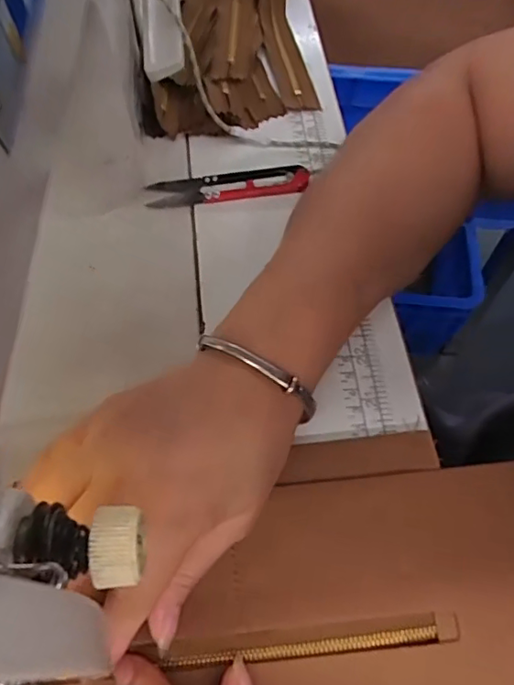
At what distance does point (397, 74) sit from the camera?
0.517 meters

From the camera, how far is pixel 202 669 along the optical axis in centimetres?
23.6

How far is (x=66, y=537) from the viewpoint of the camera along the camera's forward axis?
14.5 cm

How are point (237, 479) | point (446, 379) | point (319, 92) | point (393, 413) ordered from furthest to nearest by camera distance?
point (446, 379) > point (319, 92) > point (393, 413) > point (237, 479)

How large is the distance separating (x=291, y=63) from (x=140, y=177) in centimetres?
15.6

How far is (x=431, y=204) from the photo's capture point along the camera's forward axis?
0.295 metres

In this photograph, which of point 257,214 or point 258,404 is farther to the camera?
point 257,214

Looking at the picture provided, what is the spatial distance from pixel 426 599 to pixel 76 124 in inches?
11.35

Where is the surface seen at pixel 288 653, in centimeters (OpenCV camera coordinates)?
(1.3, 13.3, 24.0)

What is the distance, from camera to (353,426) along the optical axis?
0.293 metres

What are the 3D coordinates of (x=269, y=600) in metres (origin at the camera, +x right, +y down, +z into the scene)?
(0.005, 0.113, 0.245)

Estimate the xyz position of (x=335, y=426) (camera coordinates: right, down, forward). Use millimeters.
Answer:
(41, 44, 293)

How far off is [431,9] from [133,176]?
493 millimetres

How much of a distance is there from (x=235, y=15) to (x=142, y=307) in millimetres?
242

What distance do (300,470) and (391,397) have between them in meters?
0.063

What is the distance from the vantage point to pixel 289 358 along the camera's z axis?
250mm

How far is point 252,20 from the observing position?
423 mm

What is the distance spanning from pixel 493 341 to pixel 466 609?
0.942 meters

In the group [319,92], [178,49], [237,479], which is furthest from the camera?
[319,92]

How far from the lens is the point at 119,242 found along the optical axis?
1.135 ft

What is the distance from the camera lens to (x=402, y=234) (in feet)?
0.966

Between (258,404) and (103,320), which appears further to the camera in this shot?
(103,320)

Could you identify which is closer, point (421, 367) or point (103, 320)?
point (103, 320)
